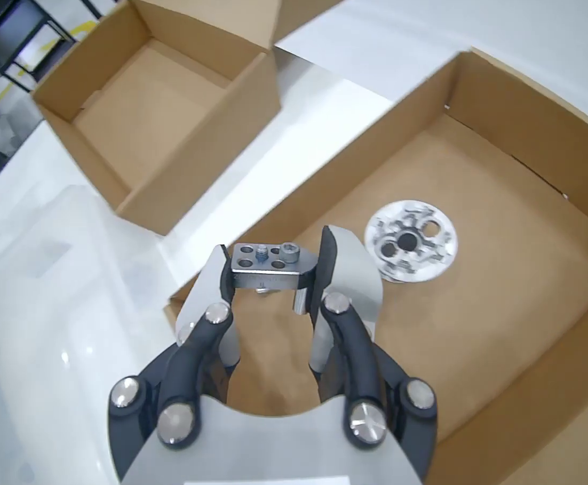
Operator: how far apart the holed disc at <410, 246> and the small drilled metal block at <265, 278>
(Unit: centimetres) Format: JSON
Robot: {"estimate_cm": 11.0}
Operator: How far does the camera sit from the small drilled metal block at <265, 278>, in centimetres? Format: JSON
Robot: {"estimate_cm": 11.4}
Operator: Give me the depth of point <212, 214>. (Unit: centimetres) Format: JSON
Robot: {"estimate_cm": 28.1}
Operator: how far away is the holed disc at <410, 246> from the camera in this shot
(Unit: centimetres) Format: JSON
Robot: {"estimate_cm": 17.4}
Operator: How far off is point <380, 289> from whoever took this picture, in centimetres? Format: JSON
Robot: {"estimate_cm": 9.4}
